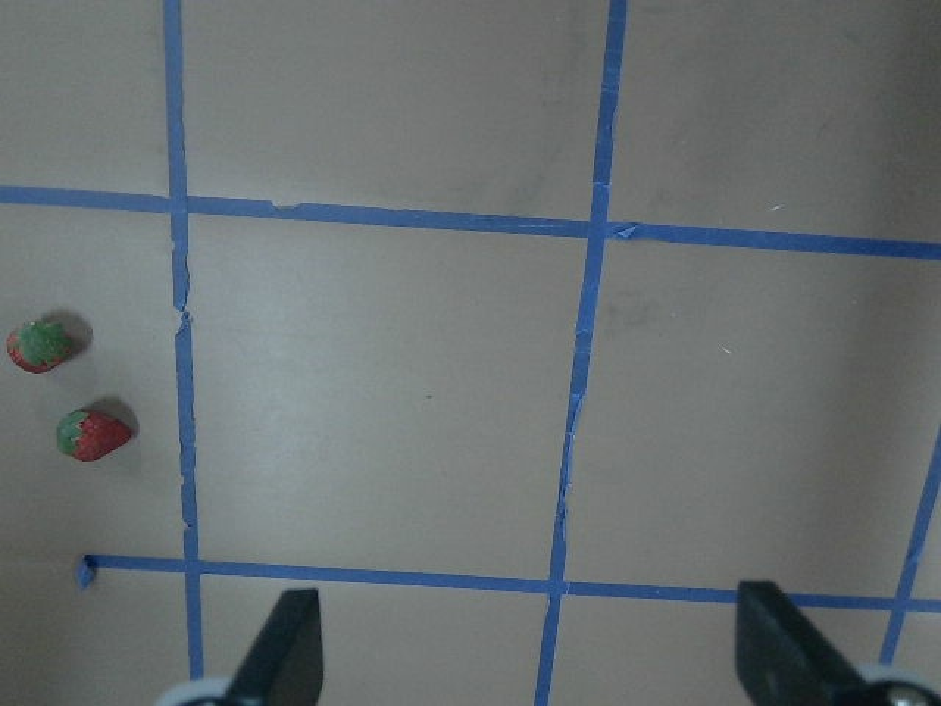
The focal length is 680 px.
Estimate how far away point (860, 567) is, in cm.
45.4
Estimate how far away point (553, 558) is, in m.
0.451
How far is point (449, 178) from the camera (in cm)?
38.9
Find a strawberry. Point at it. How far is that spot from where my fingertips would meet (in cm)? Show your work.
Where the fingertips would meet: pixel (524, 601), depth: about 16.0 cm
Strawberry: pixel (90, 434), depth: about 39.9 cm
Forward = object depth - fingertip depth = 39.9 - 16.0 = 23.9 cm
Right of the fingertips: about -23.6 cm
Down from the fingertips: about -1.1 cm
Distance = sqrt(forward^2 + right^2 + down^2) = sqrt(23.9^2 + (-23.6)^2 + (-1.1)^2) = 33.6 cm
